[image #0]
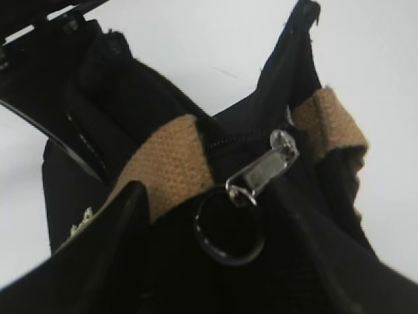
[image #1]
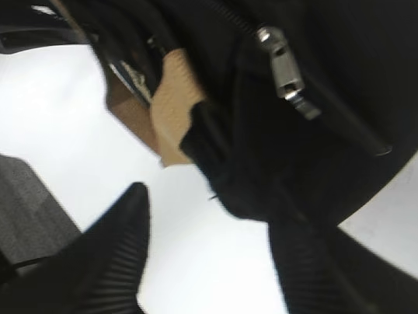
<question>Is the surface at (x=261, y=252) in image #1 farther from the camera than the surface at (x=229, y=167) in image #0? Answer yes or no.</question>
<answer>yes</answer>
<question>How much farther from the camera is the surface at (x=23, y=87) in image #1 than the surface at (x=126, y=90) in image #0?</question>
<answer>0.350 meters</answer>
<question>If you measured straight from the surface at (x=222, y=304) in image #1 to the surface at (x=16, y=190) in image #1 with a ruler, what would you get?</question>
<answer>about 1.782 meters</answer>
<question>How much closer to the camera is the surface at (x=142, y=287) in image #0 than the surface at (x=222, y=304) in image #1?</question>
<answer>0.227 meters</answer>
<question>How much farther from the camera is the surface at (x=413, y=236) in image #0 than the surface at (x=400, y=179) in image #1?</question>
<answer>0.057 meters</answer>
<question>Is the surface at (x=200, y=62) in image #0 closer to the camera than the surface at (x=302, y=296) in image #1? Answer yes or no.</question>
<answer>no</answer>
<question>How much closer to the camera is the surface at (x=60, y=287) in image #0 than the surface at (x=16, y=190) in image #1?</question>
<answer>1.789 meters</answer>
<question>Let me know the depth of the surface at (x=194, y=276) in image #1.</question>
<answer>about 0.354 meters</answer>
